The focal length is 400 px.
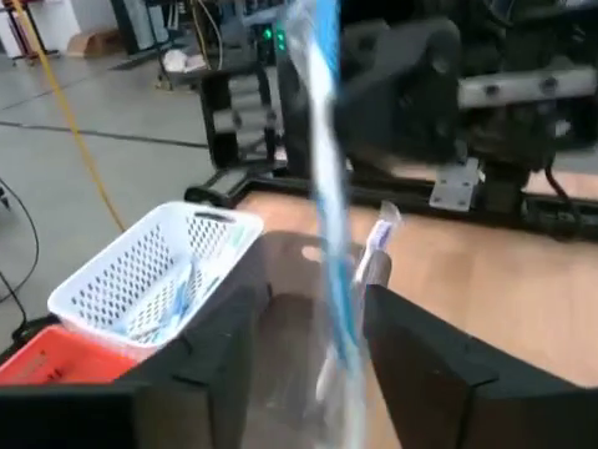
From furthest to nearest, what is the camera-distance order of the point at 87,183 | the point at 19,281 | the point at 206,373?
the point at 87,183 → the point at 19,281 → the point at 206,373

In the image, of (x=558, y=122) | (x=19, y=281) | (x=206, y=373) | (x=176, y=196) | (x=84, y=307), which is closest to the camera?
(x=206, y=373)

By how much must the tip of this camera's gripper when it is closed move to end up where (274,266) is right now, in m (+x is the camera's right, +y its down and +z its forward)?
(-0.029, 0.025, 0.327)

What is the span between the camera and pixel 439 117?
166mm

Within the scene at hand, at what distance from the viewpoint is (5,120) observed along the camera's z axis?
385.3cm

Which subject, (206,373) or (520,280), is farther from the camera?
(520,280)

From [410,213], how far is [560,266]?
182 millimetres

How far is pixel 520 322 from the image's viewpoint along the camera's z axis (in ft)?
1.329

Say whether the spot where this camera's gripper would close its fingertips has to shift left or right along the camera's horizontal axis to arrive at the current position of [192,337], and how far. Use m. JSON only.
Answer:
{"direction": "left", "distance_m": 0.022}

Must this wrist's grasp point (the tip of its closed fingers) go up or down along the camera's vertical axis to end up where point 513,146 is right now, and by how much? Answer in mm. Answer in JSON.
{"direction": "up", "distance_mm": 54}

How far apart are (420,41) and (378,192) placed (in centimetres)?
44.8

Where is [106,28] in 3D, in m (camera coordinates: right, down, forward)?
(-2.672, -2.724, 5.402)

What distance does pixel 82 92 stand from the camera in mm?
4453

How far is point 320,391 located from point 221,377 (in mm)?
294

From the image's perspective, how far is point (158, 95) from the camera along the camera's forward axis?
4057 millimetres

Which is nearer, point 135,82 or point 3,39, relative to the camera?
point 135,82

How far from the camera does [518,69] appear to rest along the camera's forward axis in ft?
0.568

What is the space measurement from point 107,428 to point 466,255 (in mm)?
505

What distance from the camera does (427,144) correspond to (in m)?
0.169

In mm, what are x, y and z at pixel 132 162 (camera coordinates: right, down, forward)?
(-1178, -436, 2774)

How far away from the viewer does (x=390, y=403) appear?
0.090 m

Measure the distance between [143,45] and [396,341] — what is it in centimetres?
593.7

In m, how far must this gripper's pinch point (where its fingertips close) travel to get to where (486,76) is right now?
0.129

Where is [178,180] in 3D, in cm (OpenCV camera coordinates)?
(-76.0, -27.8, 249.7)

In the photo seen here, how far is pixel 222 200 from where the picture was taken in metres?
0.596

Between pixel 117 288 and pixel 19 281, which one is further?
pixel 19 281

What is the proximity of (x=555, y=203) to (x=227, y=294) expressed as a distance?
431 millimetres
